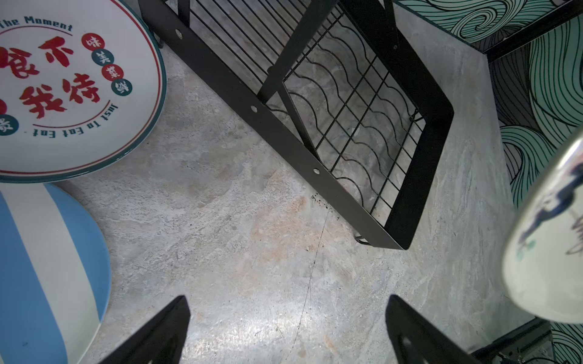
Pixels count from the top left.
<question>In the end effector's frame, what is the left/right and up/down move toward the red-lettered plate near (x=63, y=88) (inches)?</question>
<answer>8.4 left; 3.1 up</answer>
<question>How far forward is the red-lettered plate near (x=63, y=88), measured from the fingertips along where the gripper points (inches)?</question>
<answer>6.2</answer>
